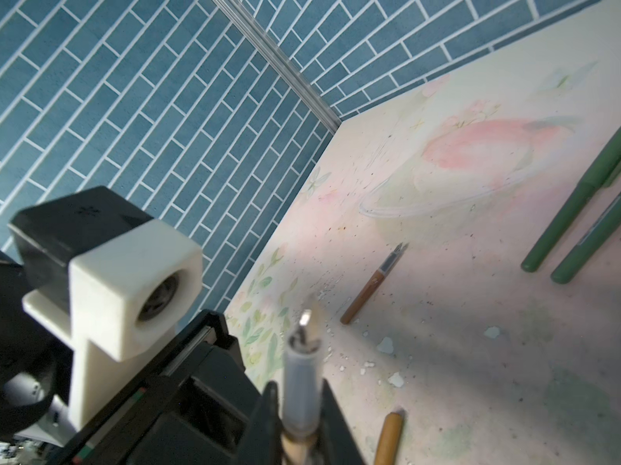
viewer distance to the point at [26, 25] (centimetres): 49.5
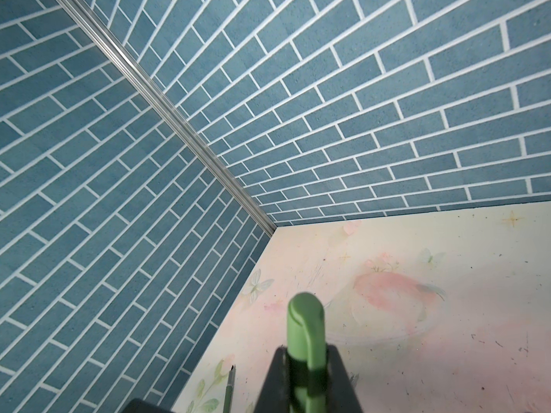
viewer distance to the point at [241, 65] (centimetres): 54.6
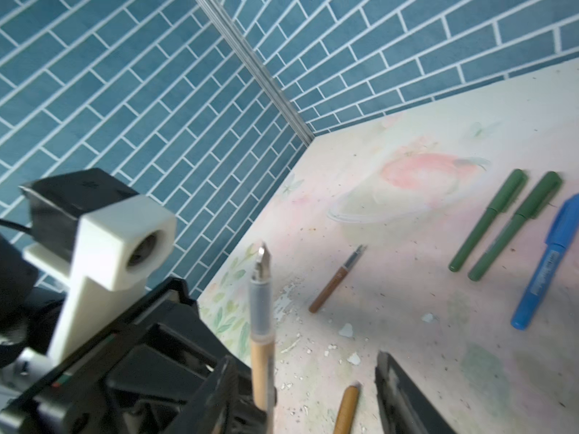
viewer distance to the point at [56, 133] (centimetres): 56.5
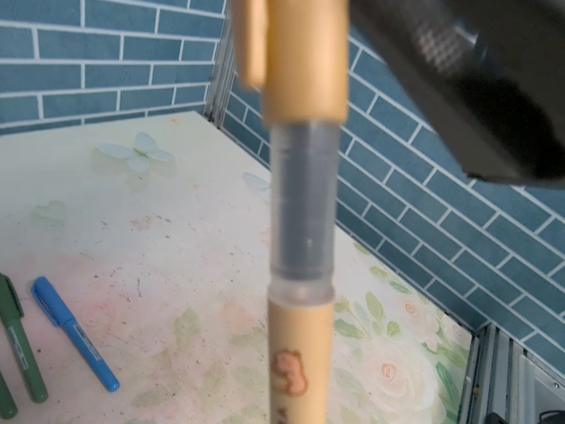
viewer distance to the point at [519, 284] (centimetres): 57.1
